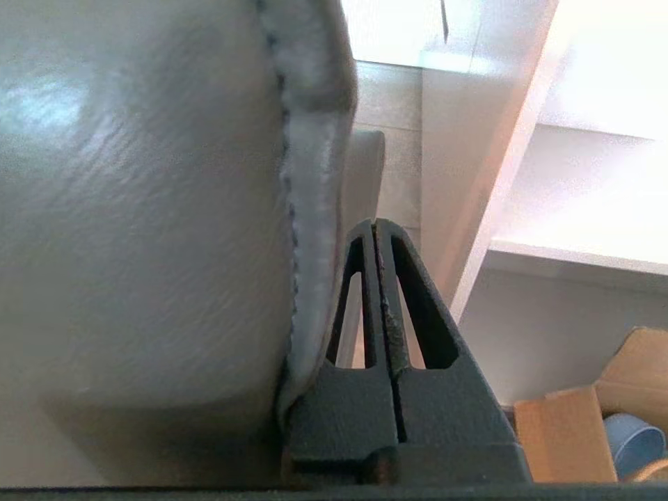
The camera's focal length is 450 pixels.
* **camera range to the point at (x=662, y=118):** 66 cm.
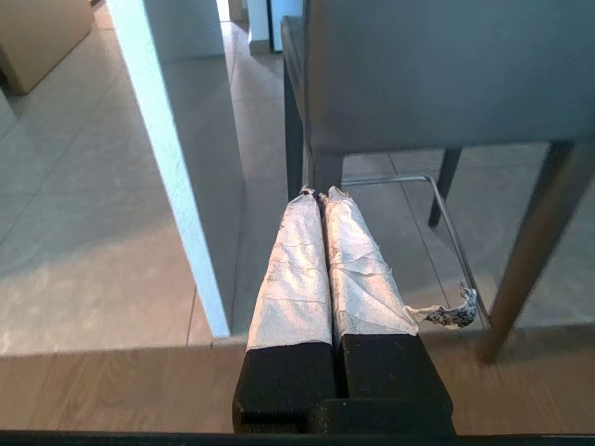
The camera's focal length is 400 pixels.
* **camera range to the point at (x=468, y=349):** 87 cm.
